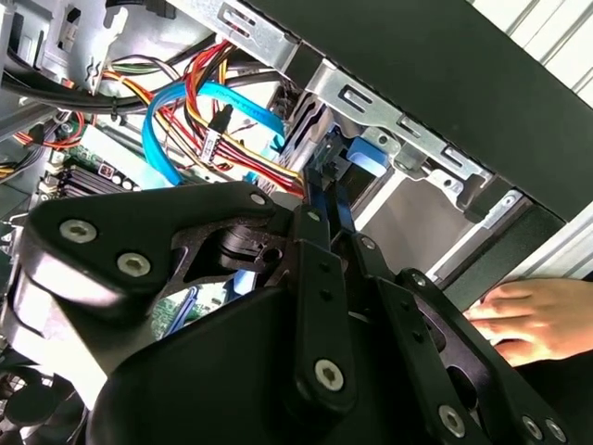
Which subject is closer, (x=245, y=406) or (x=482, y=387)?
(x=245, y=406)

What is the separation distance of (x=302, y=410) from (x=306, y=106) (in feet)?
0.635

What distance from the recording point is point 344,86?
128mm

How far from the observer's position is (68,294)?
0.216 ft

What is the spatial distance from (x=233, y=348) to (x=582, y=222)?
1.357ft

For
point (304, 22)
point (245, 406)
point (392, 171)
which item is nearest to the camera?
point (245, 406)

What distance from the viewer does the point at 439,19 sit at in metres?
0.114

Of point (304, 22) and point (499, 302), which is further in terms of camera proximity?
point (499, 302)

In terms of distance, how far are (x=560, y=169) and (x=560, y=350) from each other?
0.331 metres

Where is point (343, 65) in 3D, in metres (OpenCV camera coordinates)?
(0.016, -0.052, 0.122)

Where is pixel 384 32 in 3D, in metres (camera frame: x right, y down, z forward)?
(0.029, -0.060, 0.116)

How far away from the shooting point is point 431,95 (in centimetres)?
12.6

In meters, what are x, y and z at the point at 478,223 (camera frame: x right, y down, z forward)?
(0.080, 0.001, 0.159)

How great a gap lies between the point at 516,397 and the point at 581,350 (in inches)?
15.69

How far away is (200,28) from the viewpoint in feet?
0.875

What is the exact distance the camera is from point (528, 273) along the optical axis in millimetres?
395

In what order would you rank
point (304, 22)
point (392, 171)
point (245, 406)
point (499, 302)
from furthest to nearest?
point (499, 302) > point (392, 171) > point (304, 22) > point (245, 406)

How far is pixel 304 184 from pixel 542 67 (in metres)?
0.093

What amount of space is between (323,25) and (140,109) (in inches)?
6.90

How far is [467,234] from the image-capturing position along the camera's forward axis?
0.164m

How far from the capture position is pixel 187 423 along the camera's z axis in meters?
0.054

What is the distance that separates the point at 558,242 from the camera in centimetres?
37.1

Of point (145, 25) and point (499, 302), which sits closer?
point (145, 25)
